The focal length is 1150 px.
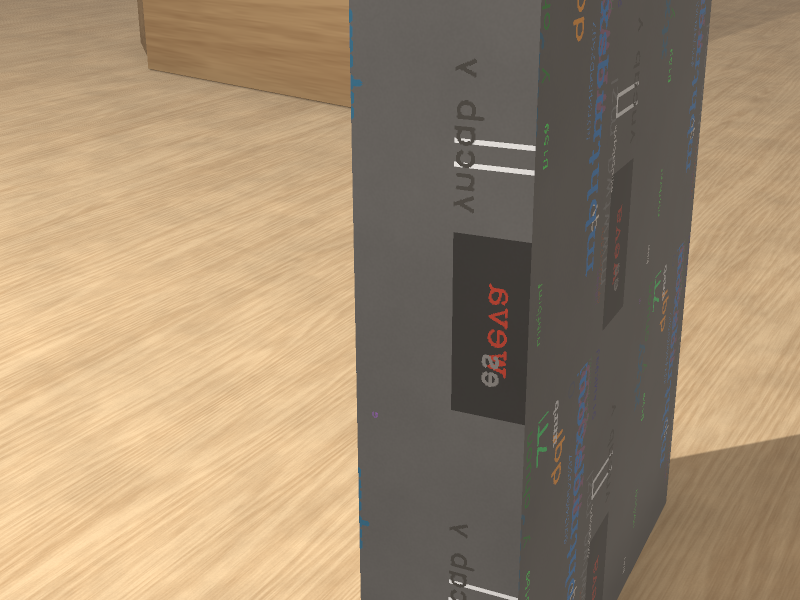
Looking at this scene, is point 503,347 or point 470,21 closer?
point 470,21

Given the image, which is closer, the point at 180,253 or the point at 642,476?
the point at 642,476

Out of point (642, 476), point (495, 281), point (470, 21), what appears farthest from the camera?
point (642, 476)

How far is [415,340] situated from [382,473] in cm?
4.7

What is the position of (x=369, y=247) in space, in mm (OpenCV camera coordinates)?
(-9, -15, 321)

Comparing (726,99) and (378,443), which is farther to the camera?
(726,99)

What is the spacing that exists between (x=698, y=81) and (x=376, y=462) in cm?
22.0

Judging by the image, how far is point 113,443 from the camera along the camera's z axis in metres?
0.603

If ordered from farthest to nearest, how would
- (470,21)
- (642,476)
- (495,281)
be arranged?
(642,476)
(495,281)
(470,21)

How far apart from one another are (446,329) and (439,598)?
90 mm

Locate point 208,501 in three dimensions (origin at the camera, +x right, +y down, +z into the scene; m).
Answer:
(-0.092, 0.096, 0.548)

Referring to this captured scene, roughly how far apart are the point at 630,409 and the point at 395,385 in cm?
14.1

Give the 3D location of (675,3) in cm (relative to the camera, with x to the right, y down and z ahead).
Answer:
(9.7, -10.4, 40.3)

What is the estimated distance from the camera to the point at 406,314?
323mm

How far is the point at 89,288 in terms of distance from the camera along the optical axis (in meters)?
0.821

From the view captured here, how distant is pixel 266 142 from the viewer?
124.2cm

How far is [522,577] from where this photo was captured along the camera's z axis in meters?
0.339

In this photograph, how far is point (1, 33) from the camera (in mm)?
2036

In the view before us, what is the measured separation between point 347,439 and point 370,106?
325 millimetres

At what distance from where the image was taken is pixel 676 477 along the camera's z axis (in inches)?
22.32

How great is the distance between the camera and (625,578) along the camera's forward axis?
1.580 feet

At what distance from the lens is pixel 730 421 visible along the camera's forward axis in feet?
2.044

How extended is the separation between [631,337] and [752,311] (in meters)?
0.384
